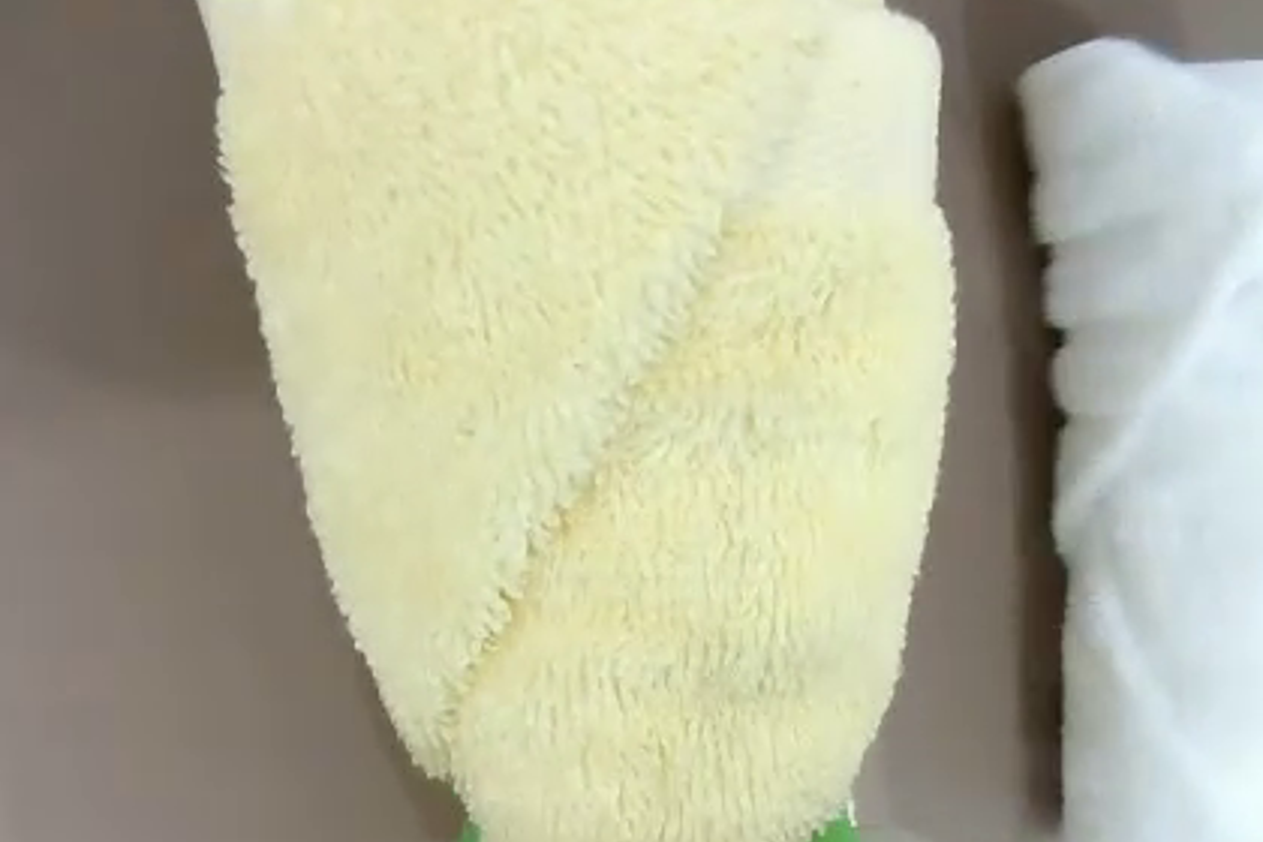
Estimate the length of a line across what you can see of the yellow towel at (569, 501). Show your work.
True span ~ 6.1 cm
Endpoints: (317, 529), (936, 462)
Apparent span = sqrt((936 - 317)**2 + (529 - 462)**2) = 623 px
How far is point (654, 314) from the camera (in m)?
0.092
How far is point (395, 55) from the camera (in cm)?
8.8
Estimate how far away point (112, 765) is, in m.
0.179
